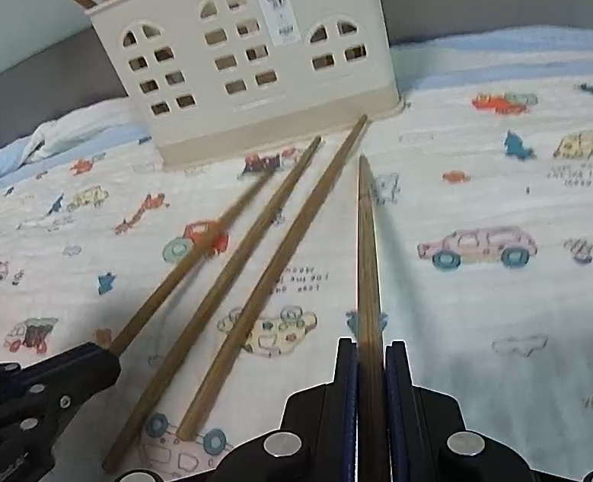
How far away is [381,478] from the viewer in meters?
0.10

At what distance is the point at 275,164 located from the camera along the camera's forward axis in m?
0.32

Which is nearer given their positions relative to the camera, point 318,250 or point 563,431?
point 563,431

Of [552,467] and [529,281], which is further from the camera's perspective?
[529,281]

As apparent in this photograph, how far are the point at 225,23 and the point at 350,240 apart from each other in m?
0.16

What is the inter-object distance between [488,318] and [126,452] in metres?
0.17

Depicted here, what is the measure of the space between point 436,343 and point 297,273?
0.266 feet

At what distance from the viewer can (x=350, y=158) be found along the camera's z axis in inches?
11.59

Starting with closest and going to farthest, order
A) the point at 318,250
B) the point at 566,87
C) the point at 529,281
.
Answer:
the point at 529,281 < the point at 318,250 < the point at 566,87

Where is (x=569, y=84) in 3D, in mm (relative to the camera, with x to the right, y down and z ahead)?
(198, -118, 289)

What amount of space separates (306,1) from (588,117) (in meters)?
0.20

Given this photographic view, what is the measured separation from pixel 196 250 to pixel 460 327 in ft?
0.52

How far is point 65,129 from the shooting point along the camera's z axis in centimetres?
46.3

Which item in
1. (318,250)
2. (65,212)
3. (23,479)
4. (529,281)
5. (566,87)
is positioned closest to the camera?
(23,479)

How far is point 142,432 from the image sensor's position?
0.20m

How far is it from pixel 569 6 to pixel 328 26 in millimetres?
236

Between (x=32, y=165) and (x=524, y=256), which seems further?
(x=32, y=165)

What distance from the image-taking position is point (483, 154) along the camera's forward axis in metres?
0.26

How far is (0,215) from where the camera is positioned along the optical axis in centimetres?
42.5

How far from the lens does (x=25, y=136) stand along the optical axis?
20.31 inches

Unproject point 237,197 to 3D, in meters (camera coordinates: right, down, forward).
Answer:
(-0.039, -0.028, 0.303)

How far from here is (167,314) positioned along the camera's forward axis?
24.5 cm

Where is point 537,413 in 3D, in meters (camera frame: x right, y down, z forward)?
(0.086, 0.064, 0.146)
